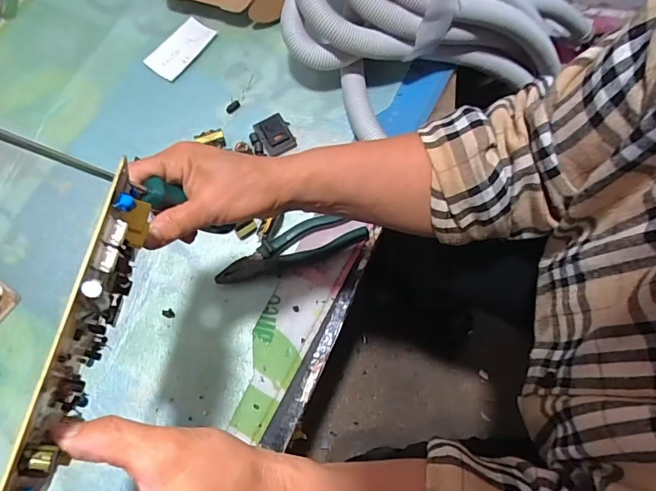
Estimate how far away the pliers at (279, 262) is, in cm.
57.8
